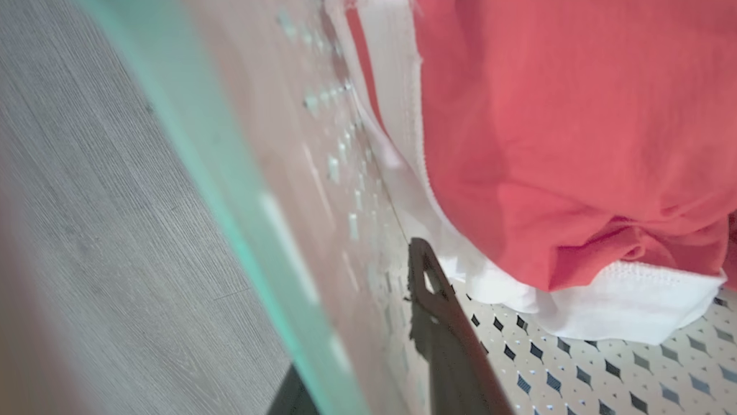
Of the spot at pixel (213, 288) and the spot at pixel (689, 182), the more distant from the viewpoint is the spot at pixel (213, 288).
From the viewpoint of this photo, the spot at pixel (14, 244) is 43.9 cm away.
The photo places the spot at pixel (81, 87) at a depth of 37.0 cm.
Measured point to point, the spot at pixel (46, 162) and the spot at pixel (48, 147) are 1.8 cm apart.
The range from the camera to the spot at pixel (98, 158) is 39.8 cm.
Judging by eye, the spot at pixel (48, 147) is 39.4 cm from the camera.
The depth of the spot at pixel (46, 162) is 40.1 cm.
